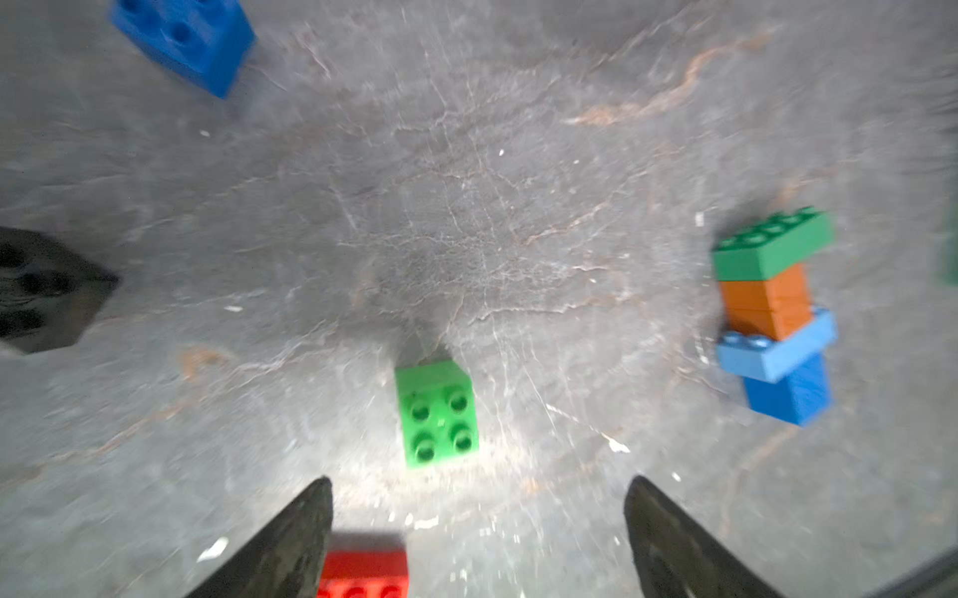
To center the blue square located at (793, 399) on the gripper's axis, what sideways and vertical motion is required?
Right 20.4 cm / down 6.1 cm.
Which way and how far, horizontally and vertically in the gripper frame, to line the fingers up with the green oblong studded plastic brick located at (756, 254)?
Right 17.0 cm / up 2.1 cm.
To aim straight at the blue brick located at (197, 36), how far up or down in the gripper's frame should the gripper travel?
Up 11.5 cm.
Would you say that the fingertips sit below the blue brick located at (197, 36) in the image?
Yes.
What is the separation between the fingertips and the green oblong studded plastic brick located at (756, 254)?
21.6 cm.
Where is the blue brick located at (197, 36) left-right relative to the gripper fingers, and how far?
Left 10.5 cm.
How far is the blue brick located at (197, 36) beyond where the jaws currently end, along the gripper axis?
9.3 cm.
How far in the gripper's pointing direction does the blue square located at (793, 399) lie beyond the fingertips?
10.2 cm.
